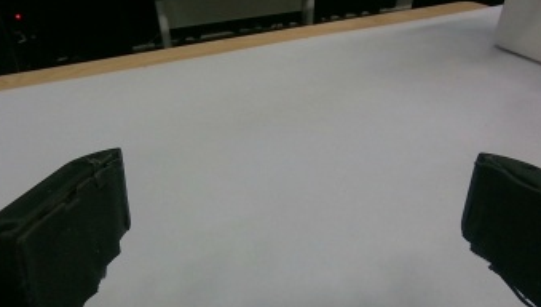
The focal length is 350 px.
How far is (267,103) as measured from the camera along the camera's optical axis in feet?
1.020

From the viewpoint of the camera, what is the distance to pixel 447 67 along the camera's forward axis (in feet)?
1.199

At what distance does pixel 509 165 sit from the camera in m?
0.079

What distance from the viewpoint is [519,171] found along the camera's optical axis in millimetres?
76

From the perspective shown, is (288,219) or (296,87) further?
(296,87)

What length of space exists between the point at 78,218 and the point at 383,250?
157 mm

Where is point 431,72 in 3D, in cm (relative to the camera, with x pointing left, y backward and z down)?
(-16.5, -35.7, -8.3)

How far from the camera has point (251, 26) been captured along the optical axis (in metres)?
1.908

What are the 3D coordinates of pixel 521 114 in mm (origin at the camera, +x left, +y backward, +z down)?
(-210, -292, -33)

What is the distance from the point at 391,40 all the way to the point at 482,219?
1.295 ft

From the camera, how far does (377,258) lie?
0.593 ft

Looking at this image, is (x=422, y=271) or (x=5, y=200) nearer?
(x=422, y=271)

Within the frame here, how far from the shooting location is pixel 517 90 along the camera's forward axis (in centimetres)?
32.6

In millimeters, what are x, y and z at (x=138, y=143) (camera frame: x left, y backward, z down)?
(102, -264, -8)

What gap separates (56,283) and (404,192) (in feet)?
0.652

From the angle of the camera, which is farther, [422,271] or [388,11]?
[388,11]

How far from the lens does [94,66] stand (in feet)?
1.390

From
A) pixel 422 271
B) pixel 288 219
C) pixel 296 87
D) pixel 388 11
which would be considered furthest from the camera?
pixel 388 11

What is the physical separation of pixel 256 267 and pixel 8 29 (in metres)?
1.388

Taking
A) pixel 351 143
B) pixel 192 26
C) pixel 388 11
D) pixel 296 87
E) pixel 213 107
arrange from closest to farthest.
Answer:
pixel 351 143
pixel 213 107
pixel 296 87
pixel 192 26
pixel 388 11

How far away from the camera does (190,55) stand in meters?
0.454

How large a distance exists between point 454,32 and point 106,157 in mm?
489

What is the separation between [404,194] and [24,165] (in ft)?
0.861
